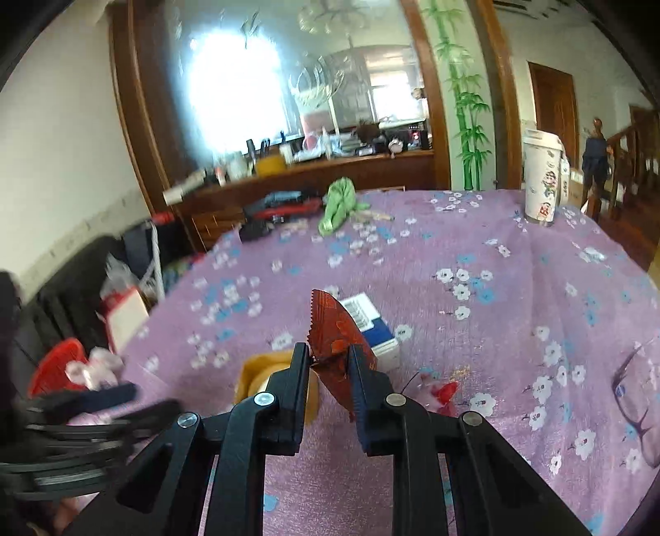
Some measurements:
Depth-wise, of the small red scrap at 448,392 and the red foil wrapper at 334,326, the nearer is the red foil wrapper.
The 3D distance between the red foil wrapper at 334,326 and the small red scrap at 448,392 comes to 121 mm.
The camera is separated from the spot at pixel 294,280 by 364 mm.
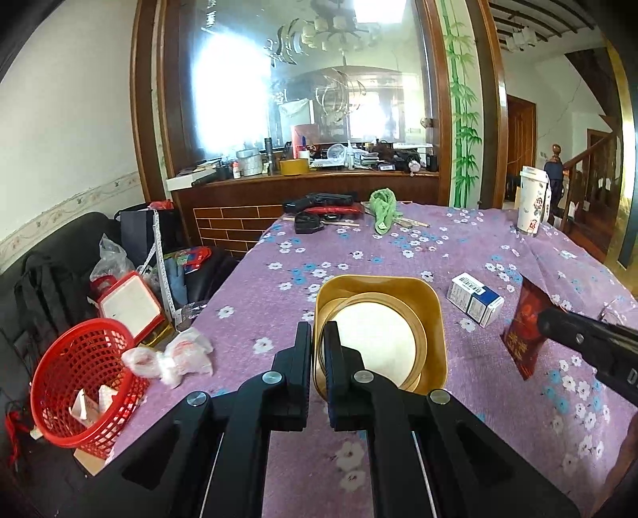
Depth-wise, of the gold square container at 434,332 and the spot at pixel 294,103, the nearer is the gold square container at 434,332.
The 3D distance between the spot at pixel 393,324 and the crumpled white plastic bag at 176,355 comes to 201 mm.
The camera is separated from the spot at pixel 312,453 by 156 mm.
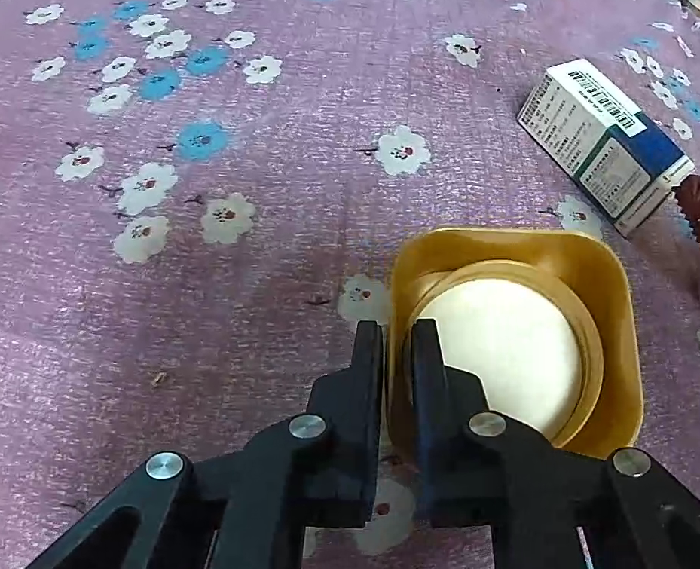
Depth-wise, of the spot at pixel 210,401 and the table at 249,105, the nearer is the spot at pixel 210,401.
The 3D distance between the spot at pixel 652,431 and the table at 249,105 comes to 202 mm.
The camera is separated from the spot at pixel 664,307 by 156 mm.
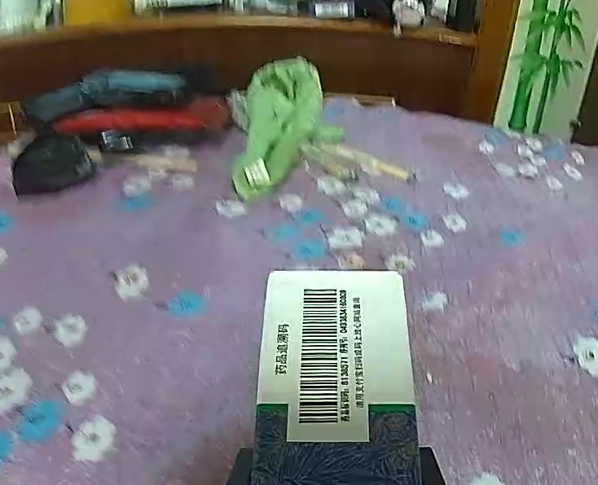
Depth-wise, of the blue-and-white medicine box at 337,411 and the spot at pixel 567,462, the nearer is the blue-and-white medicine box at 337,411.
The 3D distance between the purple floral tabletop at 543,313 and the spot at pixel 567,462 comes to 105 mm.
The camera is separated from the spot at pixel 306,312 by 118 mm.
